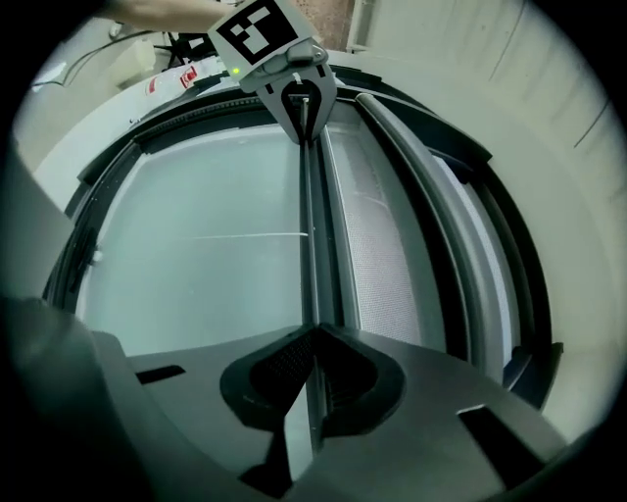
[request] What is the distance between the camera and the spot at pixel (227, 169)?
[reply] ~26.6 cm
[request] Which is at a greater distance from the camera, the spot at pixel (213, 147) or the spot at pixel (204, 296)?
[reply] The spot at pixel (213, 147)
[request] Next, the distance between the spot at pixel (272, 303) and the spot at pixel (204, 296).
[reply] ~9.5 cm
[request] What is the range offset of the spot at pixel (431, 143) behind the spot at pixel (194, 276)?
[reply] ~23.6 cm
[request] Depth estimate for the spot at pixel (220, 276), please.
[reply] ~18.1 cm
